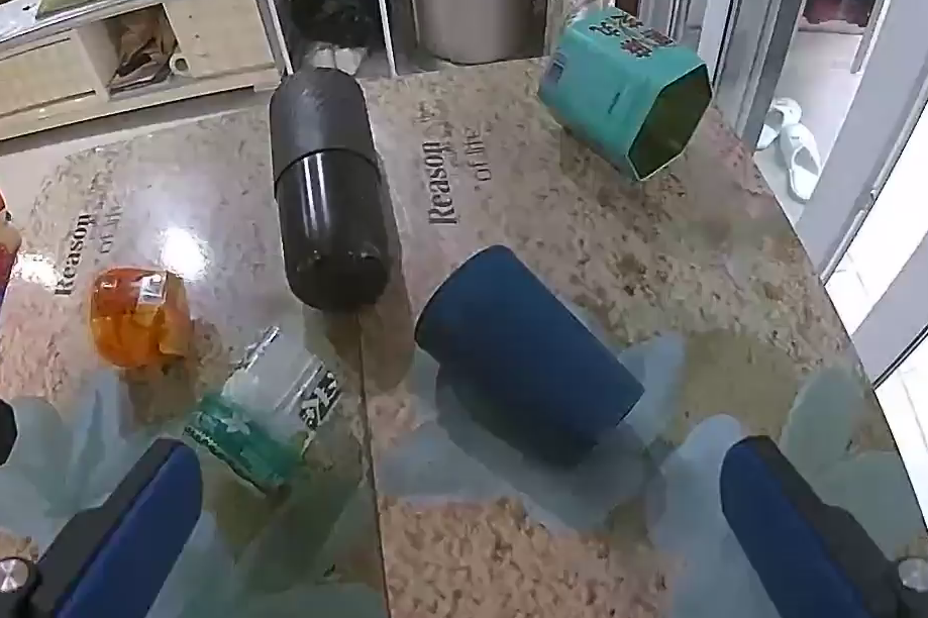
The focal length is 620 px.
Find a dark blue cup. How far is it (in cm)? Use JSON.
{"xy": [500, 333], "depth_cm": 31.5}
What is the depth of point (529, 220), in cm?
44.2
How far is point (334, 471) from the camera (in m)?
0.339
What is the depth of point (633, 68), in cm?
39.1
